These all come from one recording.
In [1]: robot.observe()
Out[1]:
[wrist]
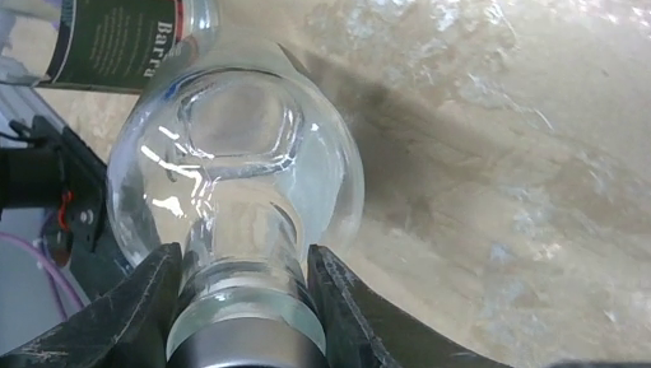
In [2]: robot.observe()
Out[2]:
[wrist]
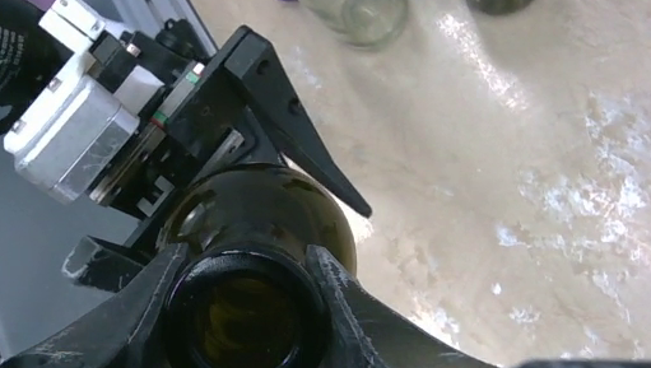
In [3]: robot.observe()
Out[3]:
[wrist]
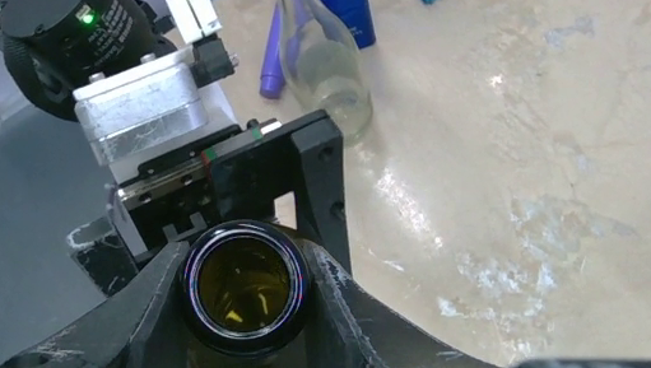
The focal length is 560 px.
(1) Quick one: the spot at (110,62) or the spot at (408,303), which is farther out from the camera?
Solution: spot at (408,303)
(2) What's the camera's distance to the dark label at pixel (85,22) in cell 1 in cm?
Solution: 30.2
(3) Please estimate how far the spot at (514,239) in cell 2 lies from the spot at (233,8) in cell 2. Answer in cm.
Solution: 40.6
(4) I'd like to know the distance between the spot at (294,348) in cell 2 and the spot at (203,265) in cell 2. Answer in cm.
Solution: 3.8
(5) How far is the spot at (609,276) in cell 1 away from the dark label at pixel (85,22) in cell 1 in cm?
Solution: 28.6
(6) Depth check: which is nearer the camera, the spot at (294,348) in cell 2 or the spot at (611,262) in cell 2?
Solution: spot at (294,348) in cell 2
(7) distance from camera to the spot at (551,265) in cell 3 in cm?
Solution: 59.8
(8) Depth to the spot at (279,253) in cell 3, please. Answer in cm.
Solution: 11.9
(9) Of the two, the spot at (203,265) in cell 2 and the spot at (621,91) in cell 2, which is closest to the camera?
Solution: spot at (203,265) in cell 2
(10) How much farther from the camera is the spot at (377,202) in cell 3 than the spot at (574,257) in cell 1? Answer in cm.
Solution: 43.2
